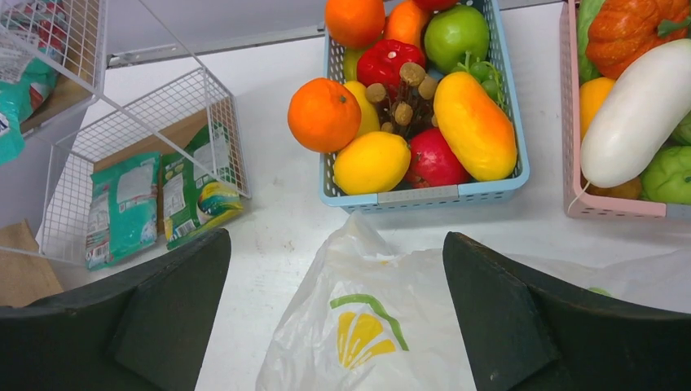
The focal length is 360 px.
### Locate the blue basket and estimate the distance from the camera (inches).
column 424, row 195, 13.7 inches

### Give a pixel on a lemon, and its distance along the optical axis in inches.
column 371, row 163, 14.1 inches

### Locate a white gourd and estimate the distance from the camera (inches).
column 635, row 114, 11.0 inches

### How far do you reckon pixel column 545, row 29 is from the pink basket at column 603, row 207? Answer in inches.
11.1 inches.

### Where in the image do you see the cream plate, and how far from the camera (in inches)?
Not visible.

